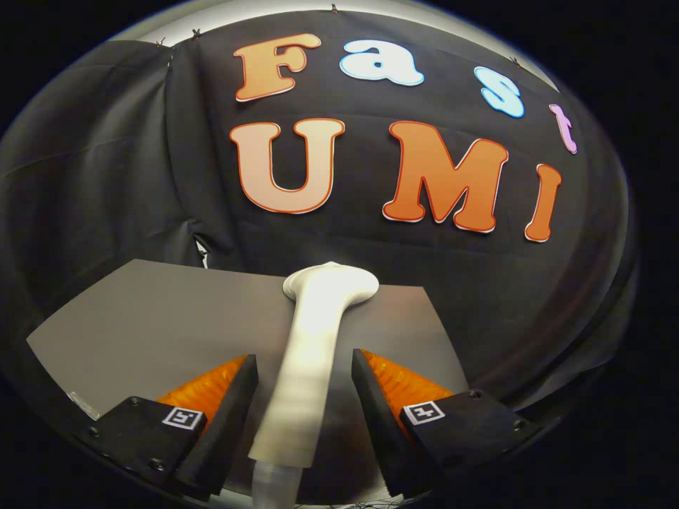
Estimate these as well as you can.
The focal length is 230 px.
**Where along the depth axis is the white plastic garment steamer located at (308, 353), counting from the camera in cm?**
14.3 centimeters

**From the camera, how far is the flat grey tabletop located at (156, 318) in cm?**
17.6 centimeters

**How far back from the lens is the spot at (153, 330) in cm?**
15.9 centimeters

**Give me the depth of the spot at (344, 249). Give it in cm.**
72.3 centimeters

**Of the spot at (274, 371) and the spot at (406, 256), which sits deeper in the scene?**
the spot at (406, 256)

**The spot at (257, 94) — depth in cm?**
51.7 centimeters

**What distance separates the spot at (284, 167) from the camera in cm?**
63.5 centimeters

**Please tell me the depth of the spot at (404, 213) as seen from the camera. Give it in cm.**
64.1 centimeters

